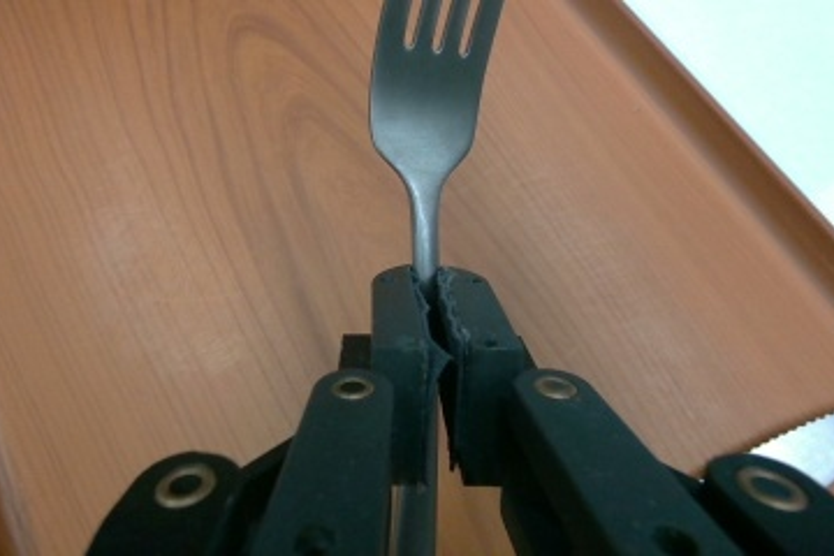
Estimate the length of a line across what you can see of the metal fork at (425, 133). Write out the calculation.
Real size: about 2.3 cm
Opposite edges: (372, 122), (471, 144)
Apparent size = sqrt((471 - 372)^2 + (144 - 122)^2) = 101 px
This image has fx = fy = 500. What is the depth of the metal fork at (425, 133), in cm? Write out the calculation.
Depth = focal length * real size / apparent size = 500 * 2.3 / 101 = 11.4 cm
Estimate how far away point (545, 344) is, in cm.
15.7
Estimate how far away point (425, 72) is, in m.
0.109
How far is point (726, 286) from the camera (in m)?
0.160
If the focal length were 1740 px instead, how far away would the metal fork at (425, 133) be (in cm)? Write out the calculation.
Depth = focal length * real size / apparent size = 1740 * 2.3 / 101 = 39.6 cm
